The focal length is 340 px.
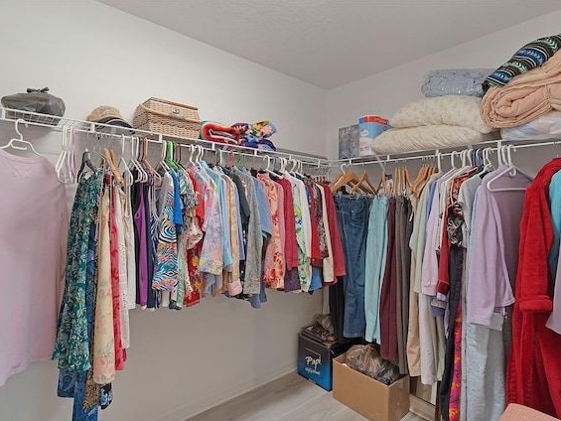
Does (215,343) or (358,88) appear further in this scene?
(358,88)

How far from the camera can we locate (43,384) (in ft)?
5.55

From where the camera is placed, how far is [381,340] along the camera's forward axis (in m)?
2.16

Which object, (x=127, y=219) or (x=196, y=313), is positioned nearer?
(x=127, y=219)

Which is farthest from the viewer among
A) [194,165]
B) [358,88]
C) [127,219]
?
[358,88]

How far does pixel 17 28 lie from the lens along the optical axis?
1608 mm

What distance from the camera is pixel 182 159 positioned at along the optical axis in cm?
213

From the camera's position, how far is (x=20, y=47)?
5.31 feet

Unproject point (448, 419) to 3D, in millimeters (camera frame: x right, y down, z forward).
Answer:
(895, 1116, 1829)

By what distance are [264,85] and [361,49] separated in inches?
30.1

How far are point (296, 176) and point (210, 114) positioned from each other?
736mm

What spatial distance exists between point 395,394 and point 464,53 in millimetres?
2289

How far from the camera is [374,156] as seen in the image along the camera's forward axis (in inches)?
94.4

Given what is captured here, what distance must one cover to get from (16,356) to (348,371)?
192 centimetres

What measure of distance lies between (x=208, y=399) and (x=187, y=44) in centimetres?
241

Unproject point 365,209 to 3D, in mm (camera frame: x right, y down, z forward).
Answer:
(592, -10, 2368)

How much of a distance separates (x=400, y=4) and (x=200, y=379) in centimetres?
260

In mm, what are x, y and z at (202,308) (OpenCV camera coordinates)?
(-533, 663, 2283)

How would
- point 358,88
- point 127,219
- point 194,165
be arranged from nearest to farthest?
point 127,219 → point 194,165 → point 358,88

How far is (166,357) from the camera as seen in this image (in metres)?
2.12

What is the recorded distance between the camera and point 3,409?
5.19 ft

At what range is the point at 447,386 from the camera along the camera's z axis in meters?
1.80

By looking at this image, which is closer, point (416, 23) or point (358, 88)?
point (416, 23)
